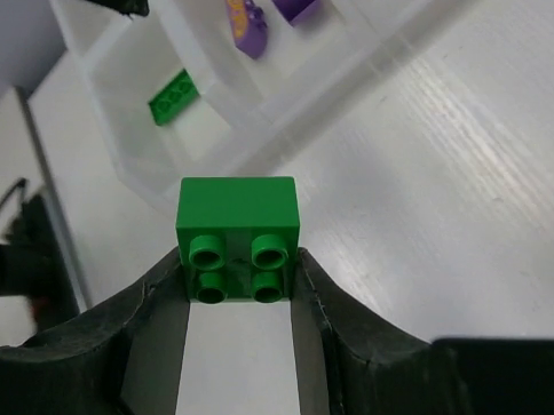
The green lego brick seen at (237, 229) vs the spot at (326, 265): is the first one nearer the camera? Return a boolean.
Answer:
True
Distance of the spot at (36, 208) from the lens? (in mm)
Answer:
569 mm.
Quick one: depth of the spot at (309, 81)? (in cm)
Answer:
35.2 cm.
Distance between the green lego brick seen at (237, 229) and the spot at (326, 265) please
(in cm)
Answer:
26.4 cm.
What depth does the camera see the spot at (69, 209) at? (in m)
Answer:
0.554 m.
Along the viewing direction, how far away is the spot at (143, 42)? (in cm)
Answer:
43.7 cm.
